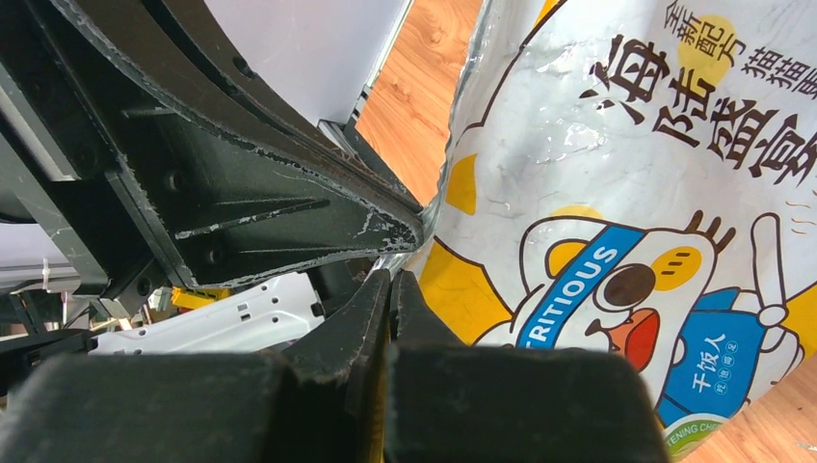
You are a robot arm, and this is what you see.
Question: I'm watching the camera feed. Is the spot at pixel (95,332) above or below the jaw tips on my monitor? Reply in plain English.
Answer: The spot at pixel (95,332) appears below the jaw tips in the shot.

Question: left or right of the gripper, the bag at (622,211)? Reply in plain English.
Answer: Compared with the jaws, the bag is off to the right.

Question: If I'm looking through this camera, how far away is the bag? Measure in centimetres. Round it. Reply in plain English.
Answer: As far as I can tell, the bag is 16 centimeters from the camera.

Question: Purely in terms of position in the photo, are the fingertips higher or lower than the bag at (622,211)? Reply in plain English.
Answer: The fingertips are lower in the photo.

